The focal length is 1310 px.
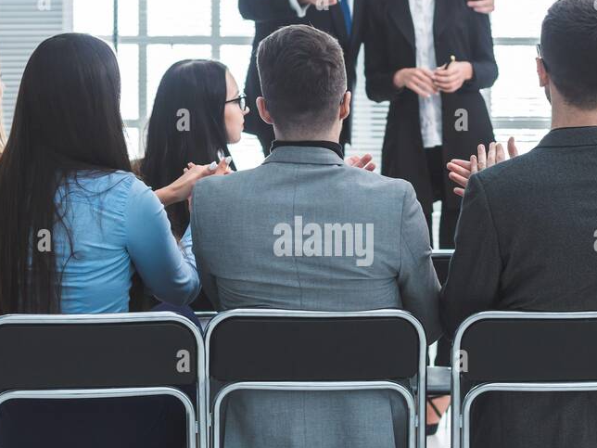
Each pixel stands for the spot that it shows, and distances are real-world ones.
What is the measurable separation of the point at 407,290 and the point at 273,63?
0.51 meters

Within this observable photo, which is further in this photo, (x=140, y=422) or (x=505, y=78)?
(x=505, y=78)

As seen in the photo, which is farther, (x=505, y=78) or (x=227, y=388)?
(x=505, y=78)

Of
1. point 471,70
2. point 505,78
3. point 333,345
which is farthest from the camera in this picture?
point 505,78

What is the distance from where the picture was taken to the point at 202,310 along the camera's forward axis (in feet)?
9.97

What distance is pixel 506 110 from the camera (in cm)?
503

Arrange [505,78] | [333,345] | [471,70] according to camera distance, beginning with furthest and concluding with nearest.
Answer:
[505,78], [471,70], [333,345]

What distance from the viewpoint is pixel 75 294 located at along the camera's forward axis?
2.57 metres

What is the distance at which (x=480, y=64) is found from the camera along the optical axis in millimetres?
4135

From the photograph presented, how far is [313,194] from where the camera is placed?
2.43 meters

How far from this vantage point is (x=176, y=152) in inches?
122

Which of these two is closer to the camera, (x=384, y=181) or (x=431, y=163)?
(x=384, y=181)

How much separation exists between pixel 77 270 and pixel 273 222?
0.41 meters

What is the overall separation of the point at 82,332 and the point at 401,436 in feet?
2.15

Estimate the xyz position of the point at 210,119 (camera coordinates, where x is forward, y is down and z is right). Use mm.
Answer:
(3111, -247, -207)

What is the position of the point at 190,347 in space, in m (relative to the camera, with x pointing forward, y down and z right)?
(2.31, 0.22, -0.19)

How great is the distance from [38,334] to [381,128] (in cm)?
304

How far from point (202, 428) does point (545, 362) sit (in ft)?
2.09

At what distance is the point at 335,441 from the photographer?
2450mm

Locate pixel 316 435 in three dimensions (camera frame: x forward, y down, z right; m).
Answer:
(2.45, 0.40, 0.03)

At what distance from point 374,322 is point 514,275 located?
1.17ft

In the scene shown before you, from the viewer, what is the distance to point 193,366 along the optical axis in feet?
7.65

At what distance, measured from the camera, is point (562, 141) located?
249cm
